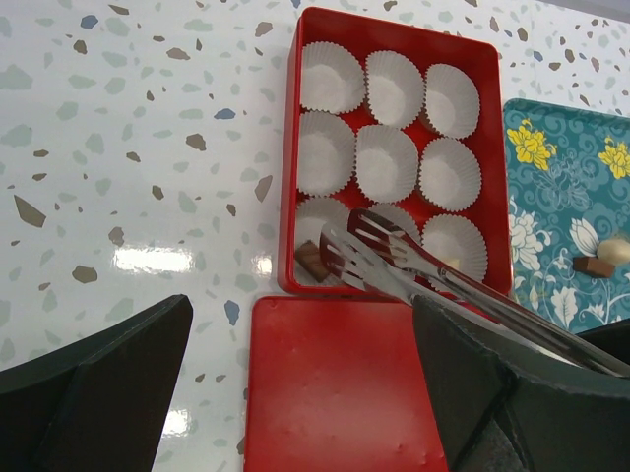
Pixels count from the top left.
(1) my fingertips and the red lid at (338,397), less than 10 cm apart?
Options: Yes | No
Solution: No
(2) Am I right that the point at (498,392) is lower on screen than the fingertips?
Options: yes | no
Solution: yes
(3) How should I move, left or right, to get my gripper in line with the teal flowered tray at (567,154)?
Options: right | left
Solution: right
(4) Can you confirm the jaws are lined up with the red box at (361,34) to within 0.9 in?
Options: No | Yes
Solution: No
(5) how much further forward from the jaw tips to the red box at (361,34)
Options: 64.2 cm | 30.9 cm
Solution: 30.9 cm
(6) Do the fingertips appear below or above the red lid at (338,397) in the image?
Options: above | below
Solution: above
